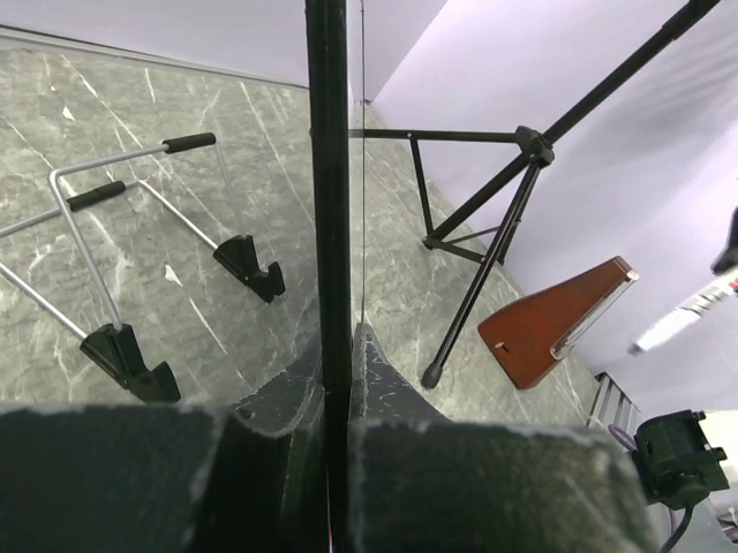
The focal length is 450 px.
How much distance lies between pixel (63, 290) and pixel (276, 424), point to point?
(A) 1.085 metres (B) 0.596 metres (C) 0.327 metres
(C) 0.327 metres
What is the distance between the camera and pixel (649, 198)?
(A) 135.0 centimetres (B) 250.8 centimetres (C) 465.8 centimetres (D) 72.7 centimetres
(D) 72.7 centimetres
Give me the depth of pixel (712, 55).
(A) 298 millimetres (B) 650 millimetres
(B) 650 millimetres
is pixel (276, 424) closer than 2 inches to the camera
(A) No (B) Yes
(A) No
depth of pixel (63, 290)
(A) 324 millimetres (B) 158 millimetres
(A) 324 millimetres
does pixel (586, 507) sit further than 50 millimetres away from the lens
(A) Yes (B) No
(B) No
